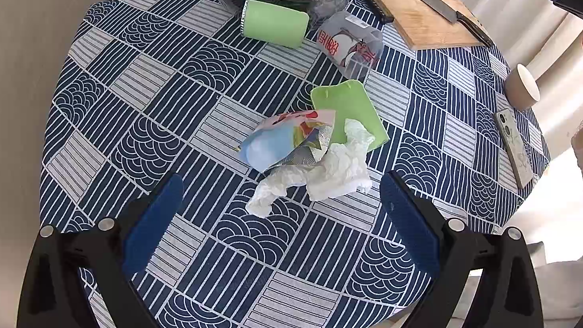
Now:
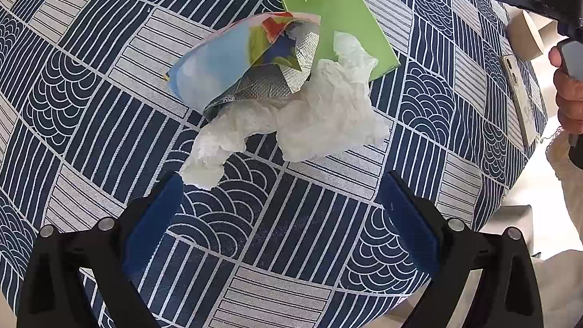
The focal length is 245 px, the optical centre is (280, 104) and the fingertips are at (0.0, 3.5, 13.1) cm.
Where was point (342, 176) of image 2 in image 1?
[349, 215]
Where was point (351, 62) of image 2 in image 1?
[355, 140]
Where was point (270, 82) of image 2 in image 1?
[304, 156]
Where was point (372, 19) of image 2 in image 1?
[372, 108]
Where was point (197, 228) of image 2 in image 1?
[251, 245]
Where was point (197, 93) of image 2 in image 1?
[261, 161]
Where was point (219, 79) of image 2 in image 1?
[275, 154]
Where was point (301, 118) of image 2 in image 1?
[320, 176]
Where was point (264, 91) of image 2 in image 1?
[300, 161]
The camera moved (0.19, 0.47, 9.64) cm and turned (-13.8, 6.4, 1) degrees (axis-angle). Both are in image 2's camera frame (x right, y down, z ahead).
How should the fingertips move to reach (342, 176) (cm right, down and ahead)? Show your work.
Match in image 1: (349, 215)
Lens distortion: too large to triangulate
Estimated depth ≈ 17.0 cm
Right of the camera ≈ 4.6 cm
Down from the camera ≈ 5.3 cm
Offset = (right, down, depth) - fingertips = (4.6, 5.3, 17.0) - (0.0, 3.5, 13.1) = (4.6, 1.8, 3.9) cm
Would closing now pinch that exact spot? no
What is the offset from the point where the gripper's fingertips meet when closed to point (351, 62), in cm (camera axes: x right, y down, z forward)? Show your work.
Match in image 1: (355, 140)
Lens distortion: small
With the camera's turn undone = (355, 140) rotated by (13.8, -6.4, -1) degrees = (326, 79)
Parallax in x = 326 - 351 = -25 px
Pixels from centre = 326 - 280 = 46 px
Depth = (focal length × move right - pixels from centre × move ahead) / parallax = (245 × 0.19 - 46 × 9.64) / (-25) = (46.55 - 443.44) / (-25) = -396.89 / (-25) = 15.9 cm
Right of the camera ≈ 4.8 cm
Down from the camera ≈ -2.8 cm
Offset = (right, down, depth) - fingertips = (4.8, -2.8, 15.9) - (0.0, 3.5, 13.1) = (4.8, -6.3, 2.8) cm
Would closing now pinch that exact spot? no
